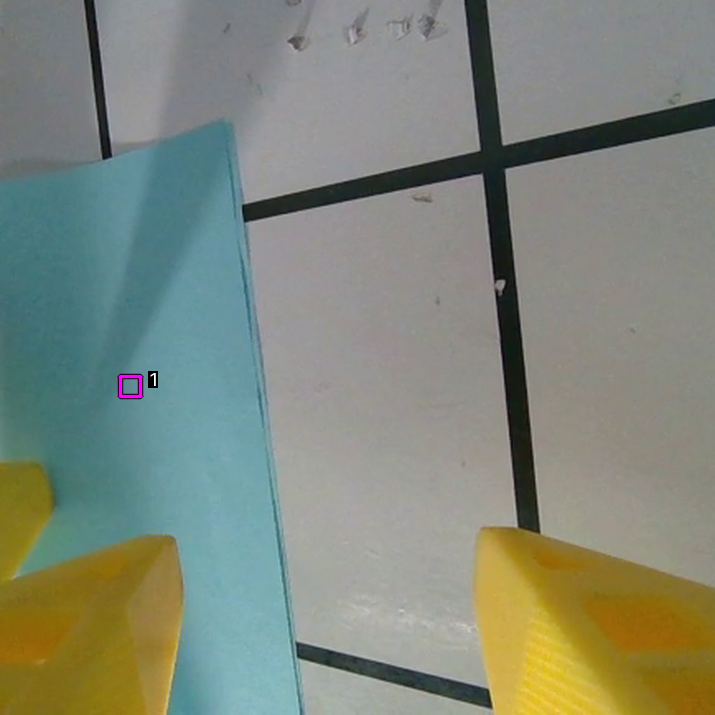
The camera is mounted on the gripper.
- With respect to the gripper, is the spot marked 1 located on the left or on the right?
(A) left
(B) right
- A
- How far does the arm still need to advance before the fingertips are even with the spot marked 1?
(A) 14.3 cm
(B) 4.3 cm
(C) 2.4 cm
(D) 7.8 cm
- D
